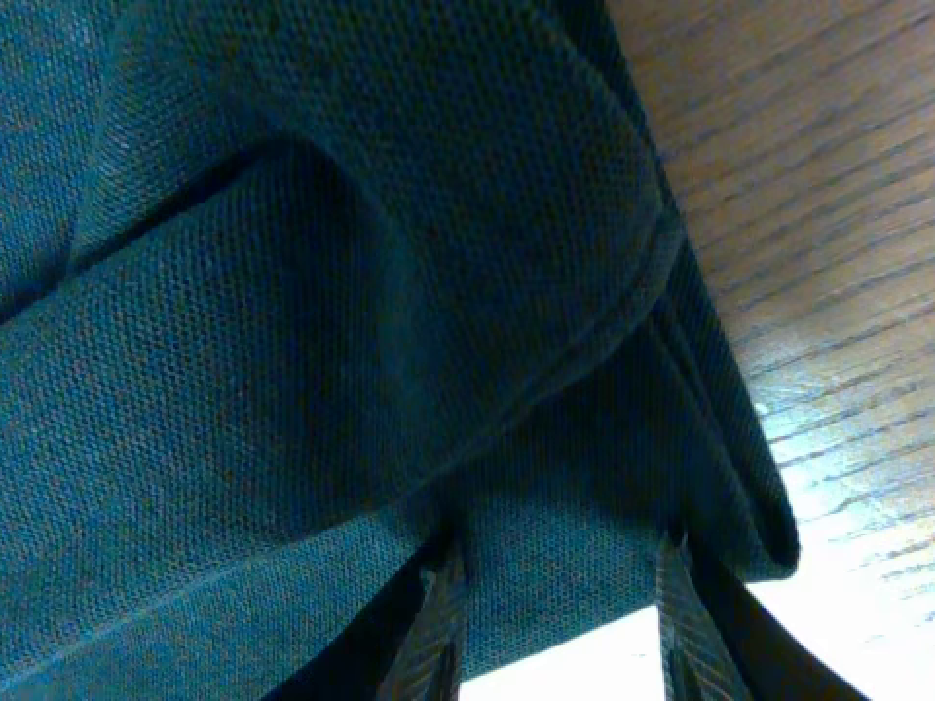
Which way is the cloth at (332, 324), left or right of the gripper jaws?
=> Left.
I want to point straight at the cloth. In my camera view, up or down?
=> Up, in its own frame.
